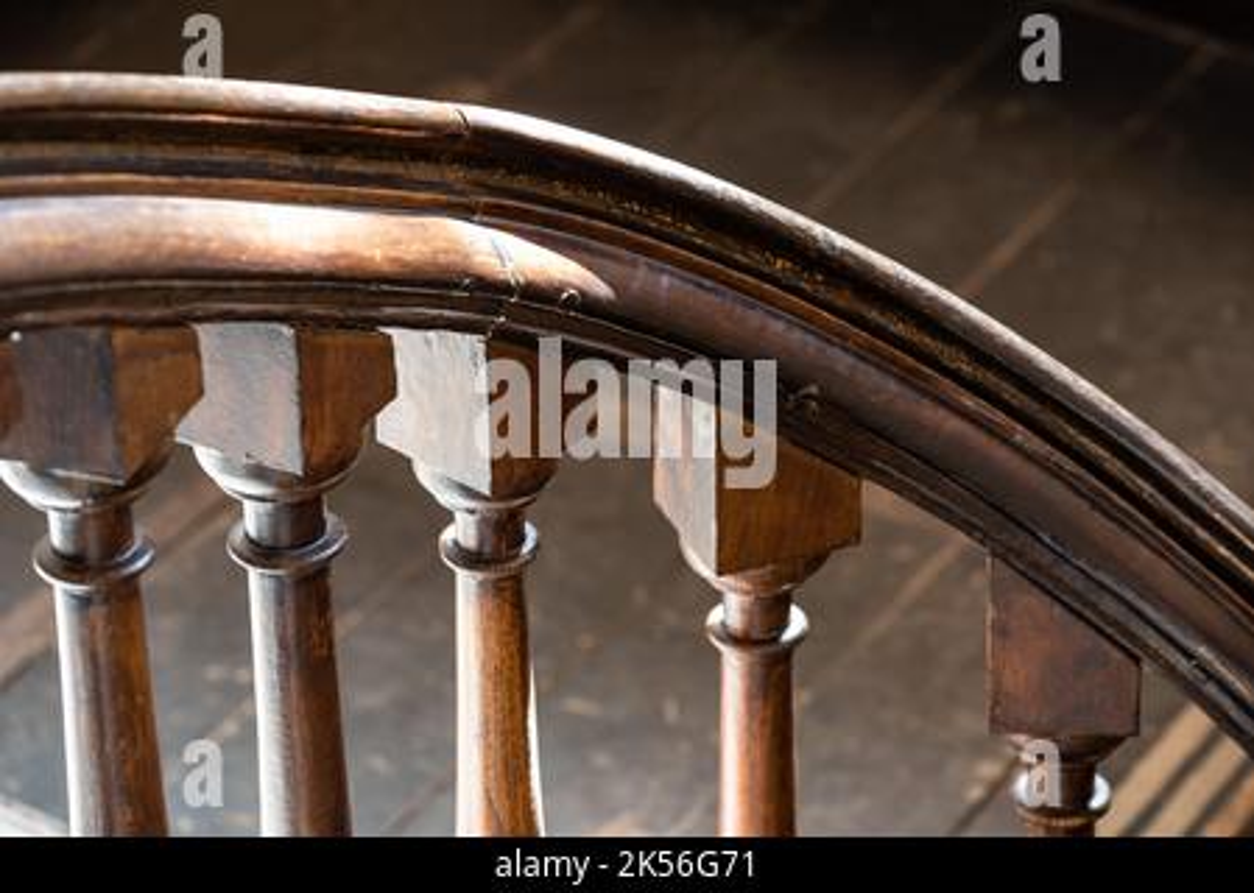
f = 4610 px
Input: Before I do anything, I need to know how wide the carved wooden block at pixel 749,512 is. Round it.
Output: 6 cm
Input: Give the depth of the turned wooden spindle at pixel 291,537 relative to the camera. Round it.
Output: 164 cm
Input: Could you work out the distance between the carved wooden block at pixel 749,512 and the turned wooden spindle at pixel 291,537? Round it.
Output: 18 cm
